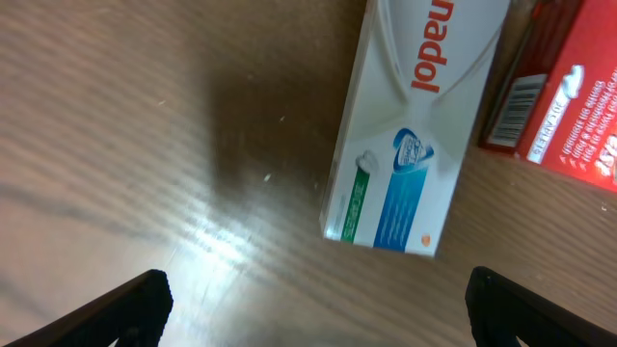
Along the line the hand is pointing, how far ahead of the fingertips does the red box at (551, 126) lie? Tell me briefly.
0.049 meters in the pointing direction.

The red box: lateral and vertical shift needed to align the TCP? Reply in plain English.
0.097 meters to the right and 0.035 meters up in the end effector's frame.

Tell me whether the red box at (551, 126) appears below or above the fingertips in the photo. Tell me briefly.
The red box at (551, 126) appears above the fingertips in the photo.

